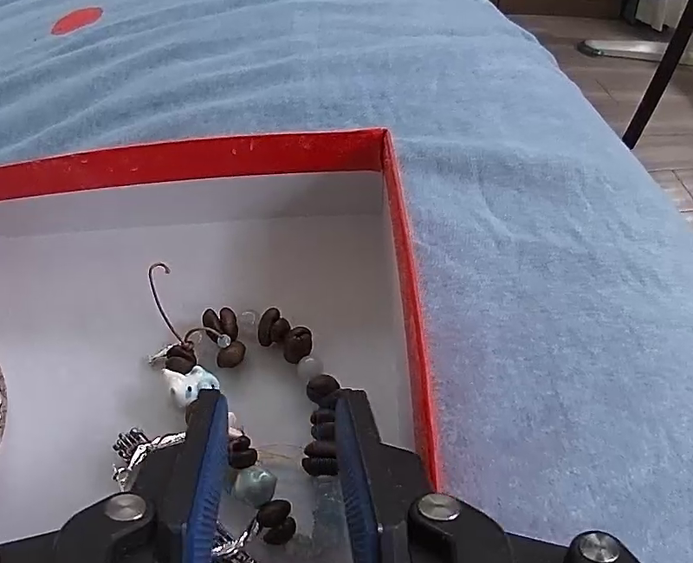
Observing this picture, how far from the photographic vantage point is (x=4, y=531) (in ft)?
0.413

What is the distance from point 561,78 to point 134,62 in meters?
0.262

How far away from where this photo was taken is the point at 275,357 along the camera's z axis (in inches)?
6.30

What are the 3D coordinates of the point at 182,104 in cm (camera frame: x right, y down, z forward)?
(-8.1, -8.9, 24.8)

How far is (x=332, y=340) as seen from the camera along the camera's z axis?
16.2cm

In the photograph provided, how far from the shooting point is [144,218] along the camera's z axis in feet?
0.621

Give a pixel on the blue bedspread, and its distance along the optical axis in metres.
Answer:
[183,42], 0.289 metres

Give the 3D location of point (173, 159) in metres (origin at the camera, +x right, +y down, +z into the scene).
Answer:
(-0.058, -0.041, 0.170)

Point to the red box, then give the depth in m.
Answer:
[145,158], 0.170 m

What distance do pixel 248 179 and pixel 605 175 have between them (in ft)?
0.530

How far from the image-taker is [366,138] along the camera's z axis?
16.3 cm

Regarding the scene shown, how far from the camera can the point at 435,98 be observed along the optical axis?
0.251 m

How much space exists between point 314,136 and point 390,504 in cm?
11.8

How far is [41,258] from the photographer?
0.615ft

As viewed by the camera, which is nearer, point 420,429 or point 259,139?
point 420,429

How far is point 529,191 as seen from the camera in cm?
20.8

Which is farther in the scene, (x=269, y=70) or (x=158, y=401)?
(x=269, y=70)

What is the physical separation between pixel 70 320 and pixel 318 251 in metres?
0.092

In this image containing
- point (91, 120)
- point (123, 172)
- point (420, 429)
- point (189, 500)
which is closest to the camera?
point (189, 500)

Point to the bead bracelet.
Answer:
(283, 333)
